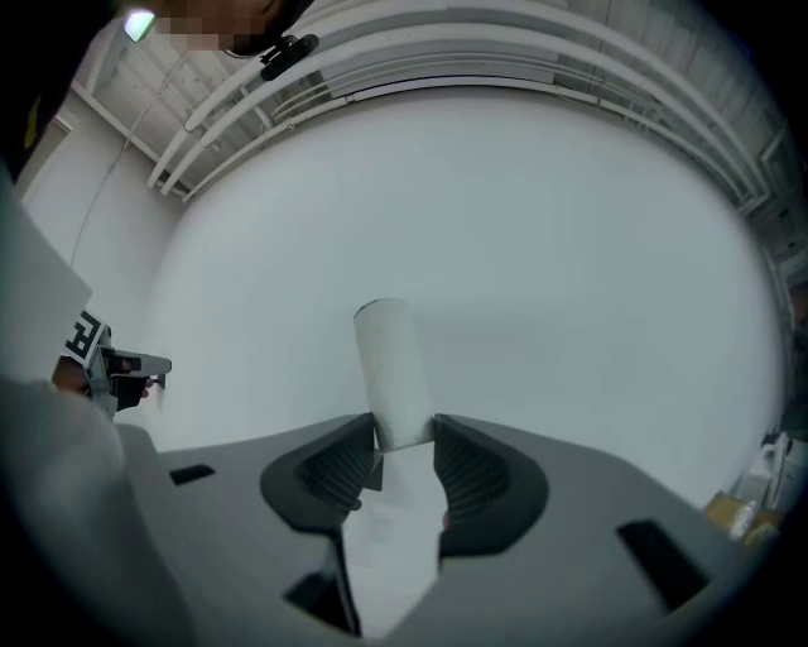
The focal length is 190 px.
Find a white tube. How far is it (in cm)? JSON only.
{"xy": [399, 401], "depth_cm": 10.9}
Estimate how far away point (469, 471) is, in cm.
7.2
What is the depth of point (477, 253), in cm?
35.0
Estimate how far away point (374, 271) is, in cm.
38.4
